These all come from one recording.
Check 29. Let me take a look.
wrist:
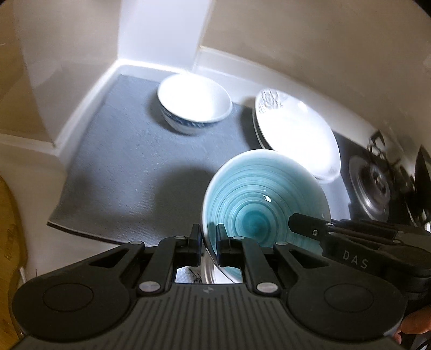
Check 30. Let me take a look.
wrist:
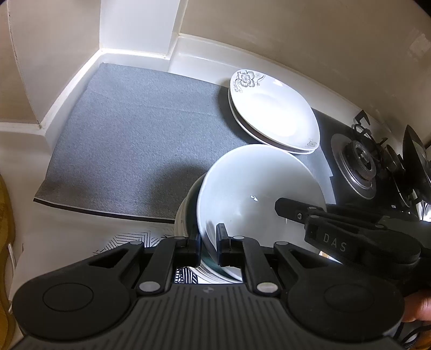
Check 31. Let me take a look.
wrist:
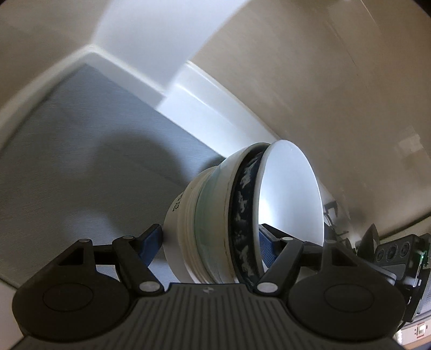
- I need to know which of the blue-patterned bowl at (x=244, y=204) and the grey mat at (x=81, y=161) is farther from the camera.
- the grey mat
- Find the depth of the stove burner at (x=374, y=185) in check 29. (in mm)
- roughly 393 mm
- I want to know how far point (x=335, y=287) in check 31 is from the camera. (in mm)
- roughly 54 mm
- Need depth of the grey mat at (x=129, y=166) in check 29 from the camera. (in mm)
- roughly 278 mm
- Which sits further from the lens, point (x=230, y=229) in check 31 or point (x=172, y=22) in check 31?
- point (x=172, y=22) in check 31
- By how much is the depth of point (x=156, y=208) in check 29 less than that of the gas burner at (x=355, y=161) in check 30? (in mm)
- 158 mm
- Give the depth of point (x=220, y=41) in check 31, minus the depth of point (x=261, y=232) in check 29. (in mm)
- 46 mm
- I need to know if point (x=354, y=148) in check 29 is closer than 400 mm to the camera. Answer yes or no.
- no
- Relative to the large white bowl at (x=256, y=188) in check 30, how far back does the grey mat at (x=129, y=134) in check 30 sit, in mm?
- roughly 102 mm
